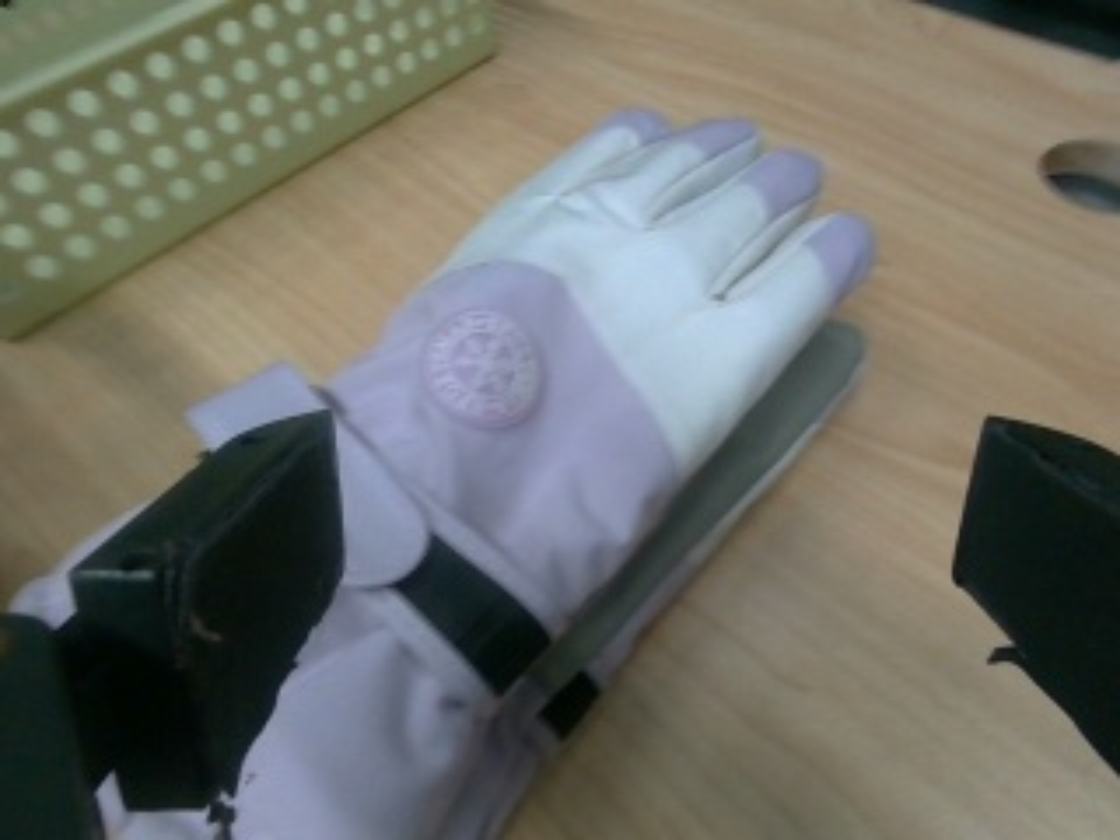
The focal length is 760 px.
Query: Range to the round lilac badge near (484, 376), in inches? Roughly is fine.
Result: I'd say 7 in.
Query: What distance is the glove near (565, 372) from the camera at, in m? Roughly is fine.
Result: That's 0.18 m.
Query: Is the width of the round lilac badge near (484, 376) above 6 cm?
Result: no
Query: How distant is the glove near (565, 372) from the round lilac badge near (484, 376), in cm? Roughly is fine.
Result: ~2 cm
